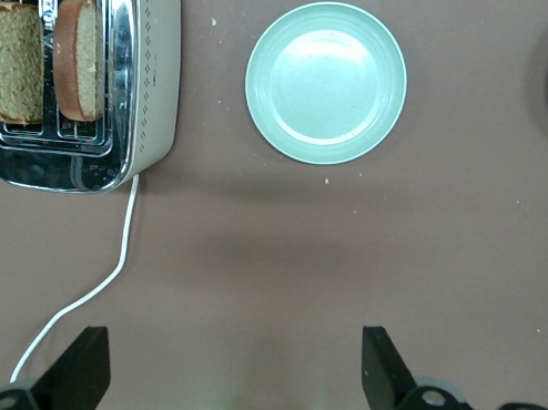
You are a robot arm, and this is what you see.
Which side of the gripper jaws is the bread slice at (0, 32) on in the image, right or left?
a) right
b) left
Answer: b)
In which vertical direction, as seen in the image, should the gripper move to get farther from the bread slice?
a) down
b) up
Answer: a)
